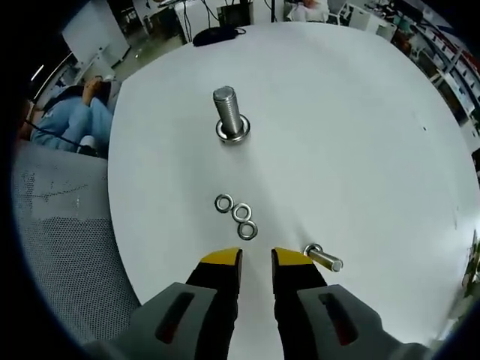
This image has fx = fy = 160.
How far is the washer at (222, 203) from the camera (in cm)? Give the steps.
Actual size ≈ 1.9 cm
Endpoints: (214, 203), (233, 203)
Apparent size = 233 - 214 = 19 px
Depth = focal length · actual size / apparent size = 160 · 1.9 / 19 = 16.0 cm
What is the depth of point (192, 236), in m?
0.15
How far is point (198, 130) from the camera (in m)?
0.18
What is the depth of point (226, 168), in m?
0.17
